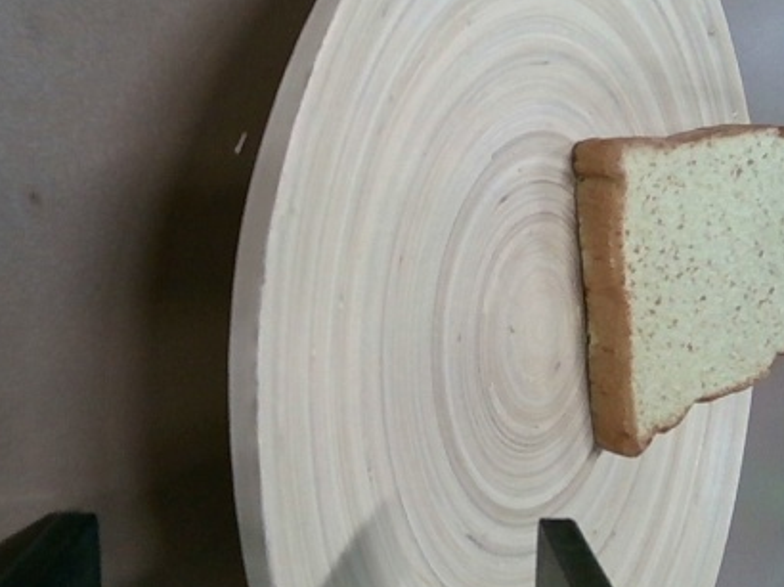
Question: how far forward along the gripper's axis is the bread at (698, 220) relative to the finger tips
Tell me briefly.
Answer: About 120 millimetres along the axis.

Question: The gripper should point straight at the bread at (698, 220). How far must it move in each in-plane direction? Tell me briefly.
Answer: Jog 135 millimetres right and 64 millimetres up.

